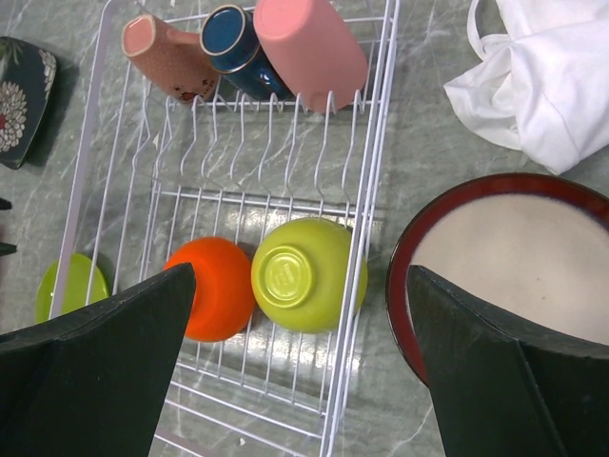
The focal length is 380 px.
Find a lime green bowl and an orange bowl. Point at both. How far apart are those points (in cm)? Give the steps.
Lime green bowl: pixel (299, 267), depth ≈ 30.6 cm
Orange bowl: pixel (223, 305), depth ≈ 35.9 cm
Offset in the image plane ≈ 8.6 cm
Depth offset = 35.9 - 30.6 = 5.3 cm
Straight-line distance = √(offset in the image plane² + depth offset²) = √(8.6² + 5.3²) = 10.1 cm
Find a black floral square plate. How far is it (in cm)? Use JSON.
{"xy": [29, 67], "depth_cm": 61.2}
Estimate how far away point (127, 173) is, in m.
0.516
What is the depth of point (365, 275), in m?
0.329
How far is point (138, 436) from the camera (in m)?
0.103
